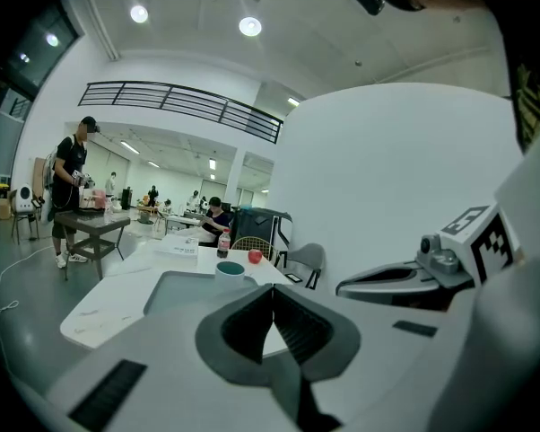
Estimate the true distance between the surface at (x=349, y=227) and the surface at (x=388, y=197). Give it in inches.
Somewhere around 18.1 in.
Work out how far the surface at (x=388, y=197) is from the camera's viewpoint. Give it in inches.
Roughly 36.1 in.
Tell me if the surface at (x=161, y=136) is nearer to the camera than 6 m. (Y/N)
Y
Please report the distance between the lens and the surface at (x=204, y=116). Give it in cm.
Approximately 263.3 cm.
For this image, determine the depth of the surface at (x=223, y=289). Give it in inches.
Estimated at 11.9 in.
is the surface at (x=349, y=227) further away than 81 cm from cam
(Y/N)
Y
